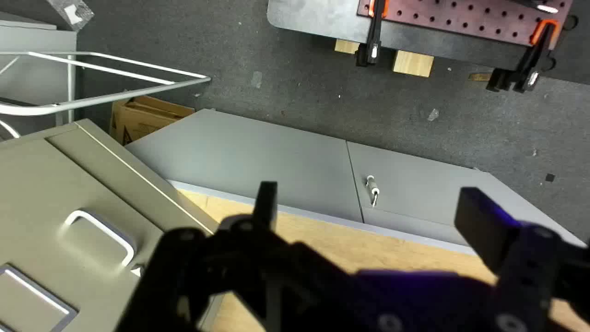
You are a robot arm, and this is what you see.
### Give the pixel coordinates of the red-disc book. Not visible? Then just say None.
None

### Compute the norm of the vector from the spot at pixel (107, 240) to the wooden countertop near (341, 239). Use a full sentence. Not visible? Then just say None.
The actual distance between the spot at pixel (107, 240) and the wooden countertop near (341, 239) is close to 37.7 centimetres.

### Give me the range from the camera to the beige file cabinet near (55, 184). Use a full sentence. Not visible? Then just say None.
Measured from the camera, the beige file cabinet near (55, 184) is 44.0 centimetres away.

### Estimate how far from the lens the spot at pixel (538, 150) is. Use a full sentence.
The z-distance from the camera to the spot at pixel (538, 150) is 140.8 centimetres.

